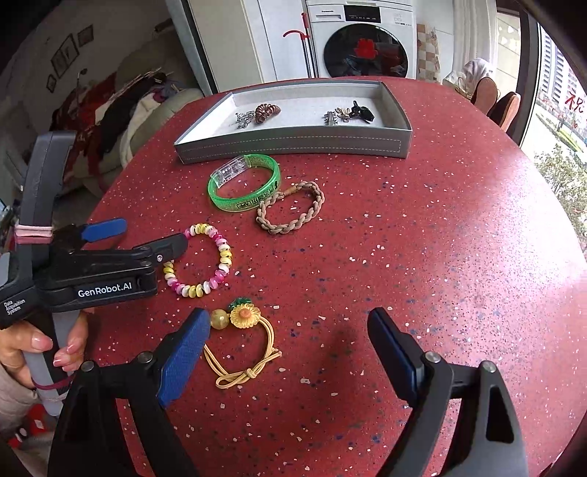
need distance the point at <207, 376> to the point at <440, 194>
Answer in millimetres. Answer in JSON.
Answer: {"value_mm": 243}
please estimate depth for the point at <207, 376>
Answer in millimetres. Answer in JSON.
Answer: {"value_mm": 124}
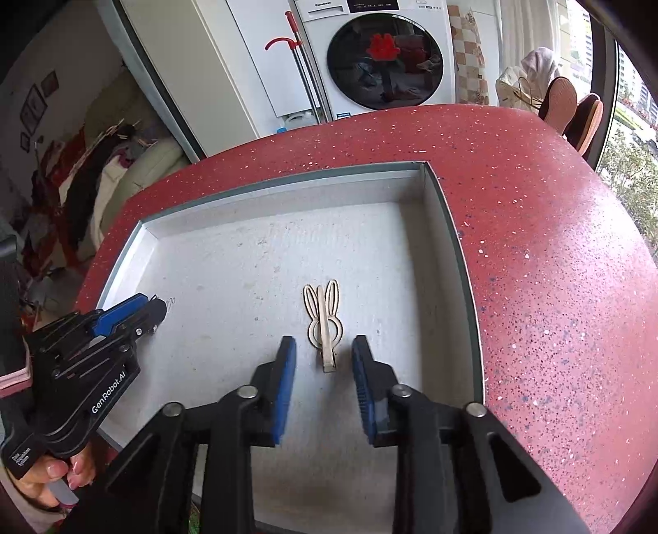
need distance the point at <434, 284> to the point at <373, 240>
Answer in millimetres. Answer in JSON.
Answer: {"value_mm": 51}
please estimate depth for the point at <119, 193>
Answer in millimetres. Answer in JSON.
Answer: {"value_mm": 670}
